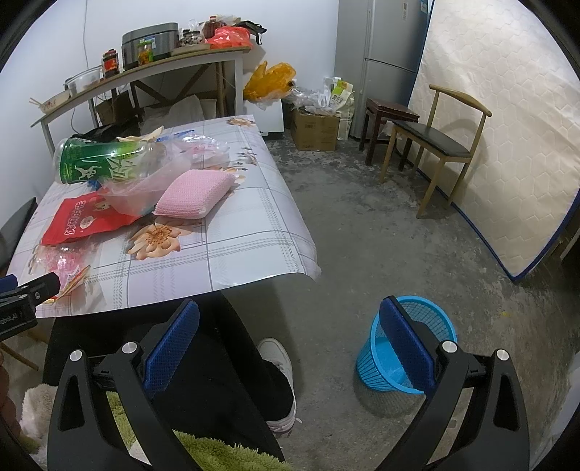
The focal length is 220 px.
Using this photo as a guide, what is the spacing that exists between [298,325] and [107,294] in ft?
1.902

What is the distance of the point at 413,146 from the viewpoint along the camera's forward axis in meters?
1.367

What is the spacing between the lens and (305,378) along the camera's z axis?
553 millimetres

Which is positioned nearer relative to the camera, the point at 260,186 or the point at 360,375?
the point at 260,186

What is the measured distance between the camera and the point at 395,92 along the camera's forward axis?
143.1cm

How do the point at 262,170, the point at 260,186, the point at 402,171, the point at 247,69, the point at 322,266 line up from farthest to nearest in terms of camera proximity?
the point at 247,69
the point at 402,171
the point at 322,266
the point at 262,170
the point at 260,186

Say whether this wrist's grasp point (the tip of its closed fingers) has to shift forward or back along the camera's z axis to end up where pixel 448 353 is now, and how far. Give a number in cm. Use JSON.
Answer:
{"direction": "back", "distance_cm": 7.2}

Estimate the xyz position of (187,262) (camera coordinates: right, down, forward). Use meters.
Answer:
(-0.109, 0.025, 0.225)

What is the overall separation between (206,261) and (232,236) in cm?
4.4

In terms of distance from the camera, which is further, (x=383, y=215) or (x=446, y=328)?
(x=383, y=215)

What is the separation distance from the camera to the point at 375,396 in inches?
19.68

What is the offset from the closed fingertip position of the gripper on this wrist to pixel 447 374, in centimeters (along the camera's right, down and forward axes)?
(5.0, 0.7, -8.1)

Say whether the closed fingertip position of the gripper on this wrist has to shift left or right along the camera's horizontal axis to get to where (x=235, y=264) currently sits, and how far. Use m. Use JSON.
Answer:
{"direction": "left", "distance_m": 0.055}

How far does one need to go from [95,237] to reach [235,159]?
28.0cm

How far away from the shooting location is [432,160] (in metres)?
1.285

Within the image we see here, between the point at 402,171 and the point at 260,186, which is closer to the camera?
the point at 260,186

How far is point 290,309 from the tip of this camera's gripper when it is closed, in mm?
612

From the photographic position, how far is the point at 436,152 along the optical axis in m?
0.808

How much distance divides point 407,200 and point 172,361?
1.377 meters

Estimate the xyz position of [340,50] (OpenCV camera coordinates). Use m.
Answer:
(0.493, -1.788, 1.504)

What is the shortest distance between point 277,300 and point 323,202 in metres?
0.590

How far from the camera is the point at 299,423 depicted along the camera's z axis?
17.82 inches

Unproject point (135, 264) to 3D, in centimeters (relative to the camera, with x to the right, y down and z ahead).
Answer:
(-17.9, 2.9, 21.8)

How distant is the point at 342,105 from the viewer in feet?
5.020

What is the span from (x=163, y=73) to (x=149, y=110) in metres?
0.517

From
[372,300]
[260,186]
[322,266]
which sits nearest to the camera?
[260,186]

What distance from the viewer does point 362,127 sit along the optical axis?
63.19 inches
